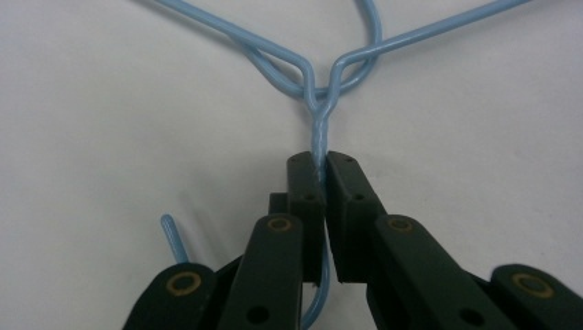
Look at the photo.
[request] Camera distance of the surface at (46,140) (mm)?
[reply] 123 mm.
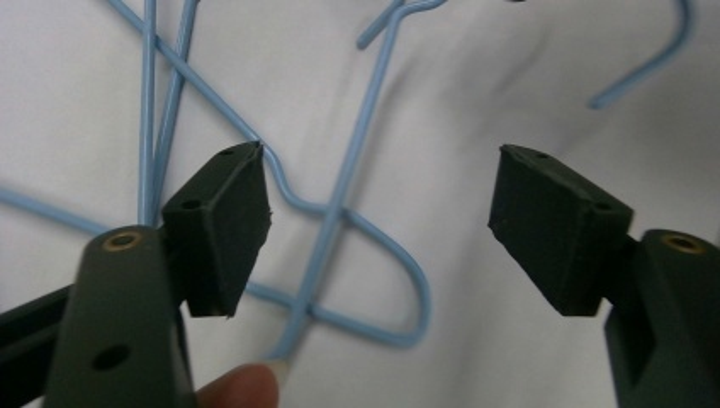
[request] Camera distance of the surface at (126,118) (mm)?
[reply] 149 mm.
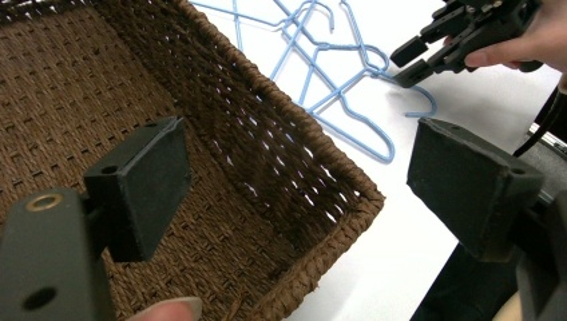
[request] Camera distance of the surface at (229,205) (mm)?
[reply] 234 mm.
